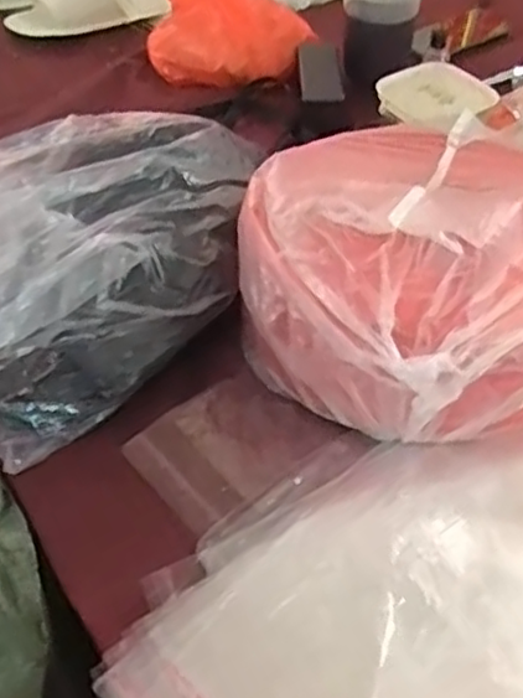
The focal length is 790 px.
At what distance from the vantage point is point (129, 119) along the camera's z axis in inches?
28.28

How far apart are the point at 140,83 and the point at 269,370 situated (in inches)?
18.82

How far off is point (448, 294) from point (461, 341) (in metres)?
0.030

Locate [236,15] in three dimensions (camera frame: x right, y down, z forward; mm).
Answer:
(-29, -387, 895)

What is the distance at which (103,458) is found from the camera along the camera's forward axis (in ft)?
1.965

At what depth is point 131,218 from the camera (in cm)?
59.5

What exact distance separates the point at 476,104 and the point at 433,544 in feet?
1.573

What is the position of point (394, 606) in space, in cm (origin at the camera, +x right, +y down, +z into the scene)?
(8.2, 15.8, 49.6)

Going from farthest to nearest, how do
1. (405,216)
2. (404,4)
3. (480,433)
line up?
(404,4) → (480,433) → (405,216)

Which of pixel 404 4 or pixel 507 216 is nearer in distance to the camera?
pixel 507 216

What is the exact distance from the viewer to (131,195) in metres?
0.610

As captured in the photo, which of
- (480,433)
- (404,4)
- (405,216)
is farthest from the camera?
(404,4)

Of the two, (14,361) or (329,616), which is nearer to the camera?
(329,616)

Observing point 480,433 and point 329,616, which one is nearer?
point 329,616

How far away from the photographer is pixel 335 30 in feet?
3.358

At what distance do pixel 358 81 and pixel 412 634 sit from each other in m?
0.677

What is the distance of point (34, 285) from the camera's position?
0.572m

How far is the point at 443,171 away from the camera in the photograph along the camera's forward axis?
622mm

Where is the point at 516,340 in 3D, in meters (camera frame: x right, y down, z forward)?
(0.157, -0.006, 0.487)

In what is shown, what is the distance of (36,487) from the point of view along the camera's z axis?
589mm

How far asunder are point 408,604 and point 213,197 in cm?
34.0

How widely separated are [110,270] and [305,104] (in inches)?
14.83

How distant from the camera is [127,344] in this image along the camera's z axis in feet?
1.940
